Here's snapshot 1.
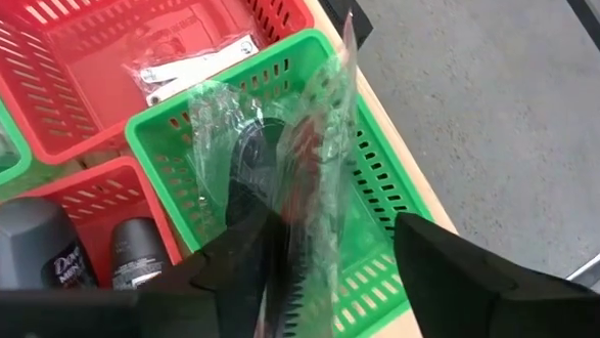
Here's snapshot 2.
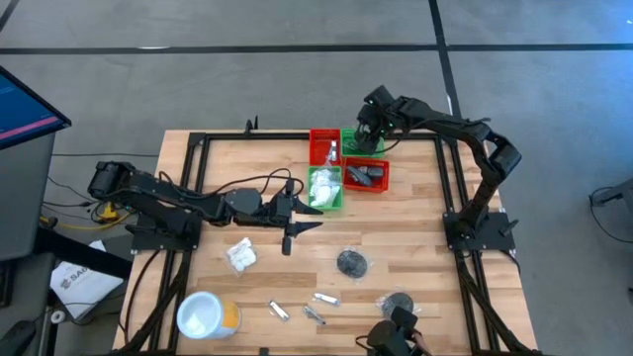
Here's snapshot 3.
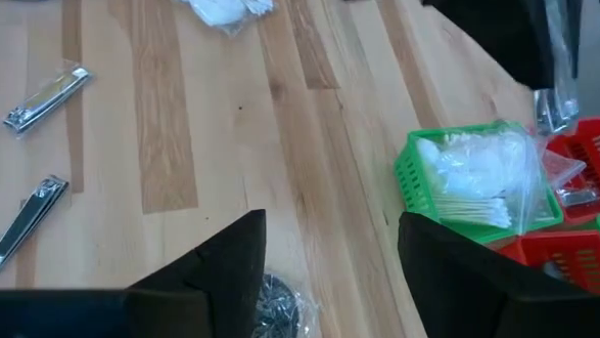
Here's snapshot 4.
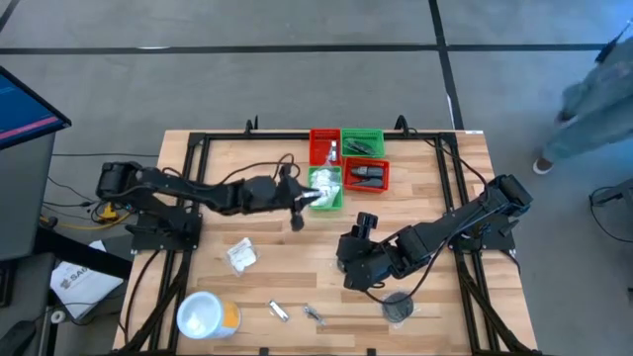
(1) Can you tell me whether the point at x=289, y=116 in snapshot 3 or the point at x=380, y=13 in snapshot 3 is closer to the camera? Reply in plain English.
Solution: The closer one is the point at x=289, y=116 in snapshot 3.
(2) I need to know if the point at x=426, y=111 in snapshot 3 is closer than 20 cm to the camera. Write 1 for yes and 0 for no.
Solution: 0
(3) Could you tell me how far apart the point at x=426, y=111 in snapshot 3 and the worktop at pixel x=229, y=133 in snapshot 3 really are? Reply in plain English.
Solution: I get 24.3 cm.
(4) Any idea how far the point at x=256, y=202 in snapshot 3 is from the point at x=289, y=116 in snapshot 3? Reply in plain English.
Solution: 10.1 cm or so.
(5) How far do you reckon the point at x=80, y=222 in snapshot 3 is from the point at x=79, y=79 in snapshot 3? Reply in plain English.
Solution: Estimated: 13.2 cm.
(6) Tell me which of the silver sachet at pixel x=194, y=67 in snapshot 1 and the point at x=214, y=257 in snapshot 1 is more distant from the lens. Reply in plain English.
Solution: the silver sachet at pixel x=194, y=67 in snapshot 1
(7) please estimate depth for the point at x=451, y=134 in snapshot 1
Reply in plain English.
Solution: Maybe 118.2 cm.
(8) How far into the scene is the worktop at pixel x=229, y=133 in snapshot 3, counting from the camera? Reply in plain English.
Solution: Around 32.9 cm.
